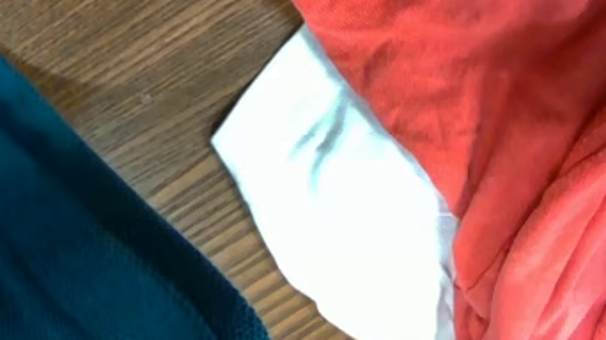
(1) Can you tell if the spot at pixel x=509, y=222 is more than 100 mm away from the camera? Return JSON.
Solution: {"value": true}
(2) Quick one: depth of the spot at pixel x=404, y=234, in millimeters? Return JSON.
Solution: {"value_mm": 203}
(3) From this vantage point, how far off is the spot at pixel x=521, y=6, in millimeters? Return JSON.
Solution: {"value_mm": 147}
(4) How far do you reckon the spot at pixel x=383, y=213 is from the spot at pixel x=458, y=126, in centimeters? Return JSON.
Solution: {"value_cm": 3.9}
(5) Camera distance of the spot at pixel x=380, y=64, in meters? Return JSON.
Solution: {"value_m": 0.159}
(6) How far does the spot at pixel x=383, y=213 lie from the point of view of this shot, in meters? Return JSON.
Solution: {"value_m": 0.195}
